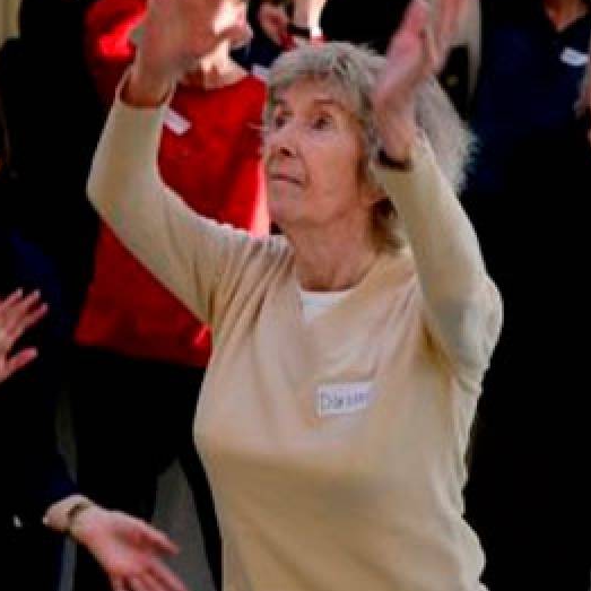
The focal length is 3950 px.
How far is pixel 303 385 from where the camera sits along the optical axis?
17.1 feet

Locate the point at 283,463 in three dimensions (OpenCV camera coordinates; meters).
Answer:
(-0.02, 0.22, 5.12)

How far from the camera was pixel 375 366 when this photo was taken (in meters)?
5.22

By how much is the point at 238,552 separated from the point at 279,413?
23 cm

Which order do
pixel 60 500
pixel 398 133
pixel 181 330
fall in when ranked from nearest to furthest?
pixel 398 133, pixel 60 500, pixel 181 330

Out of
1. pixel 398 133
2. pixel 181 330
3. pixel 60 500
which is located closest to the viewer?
pixel 398 133

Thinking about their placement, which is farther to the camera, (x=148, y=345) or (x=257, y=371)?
(x=148, y=345)

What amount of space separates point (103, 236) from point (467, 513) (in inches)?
57.9

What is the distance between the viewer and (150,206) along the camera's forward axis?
18.1ft

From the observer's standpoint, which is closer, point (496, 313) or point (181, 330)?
point (496, 313)

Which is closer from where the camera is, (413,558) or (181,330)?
(413,558)

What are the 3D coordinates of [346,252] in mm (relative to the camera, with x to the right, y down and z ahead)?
(70, -59, 5453)

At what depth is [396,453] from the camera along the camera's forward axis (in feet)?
16.9

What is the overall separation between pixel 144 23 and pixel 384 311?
1.74ft

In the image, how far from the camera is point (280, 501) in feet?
17.0

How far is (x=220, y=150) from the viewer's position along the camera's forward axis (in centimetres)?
779

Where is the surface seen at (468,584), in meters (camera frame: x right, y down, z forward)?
(0.23, 0.39, 5.35)

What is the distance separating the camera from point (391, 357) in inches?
206

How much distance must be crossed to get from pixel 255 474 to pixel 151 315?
262cm

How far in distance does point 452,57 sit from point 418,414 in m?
8.63

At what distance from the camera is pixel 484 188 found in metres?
8.63

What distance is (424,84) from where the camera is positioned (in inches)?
206

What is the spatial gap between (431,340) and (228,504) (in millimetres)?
353
